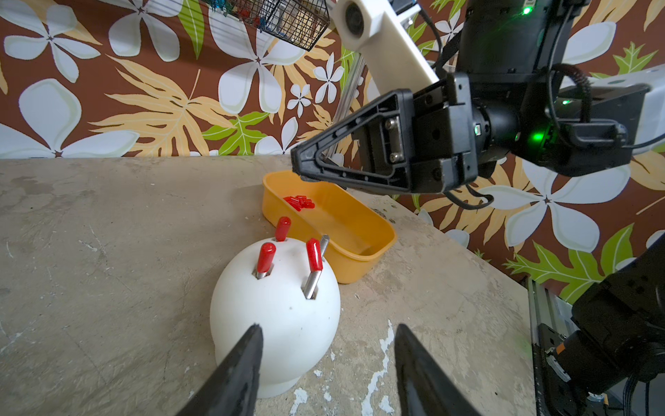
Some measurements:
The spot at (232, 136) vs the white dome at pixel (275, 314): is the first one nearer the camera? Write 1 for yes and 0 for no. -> 0
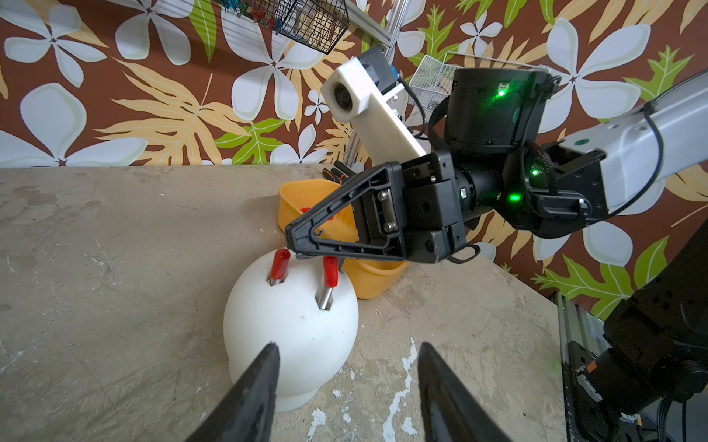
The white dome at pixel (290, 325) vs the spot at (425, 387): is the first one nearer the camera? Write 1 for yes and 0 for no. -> 0
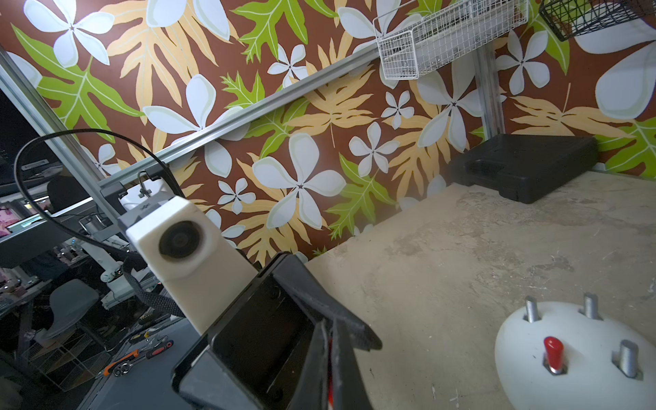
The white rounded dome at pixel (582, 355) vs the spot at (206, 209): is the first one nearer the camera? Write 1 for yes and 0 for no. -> 1
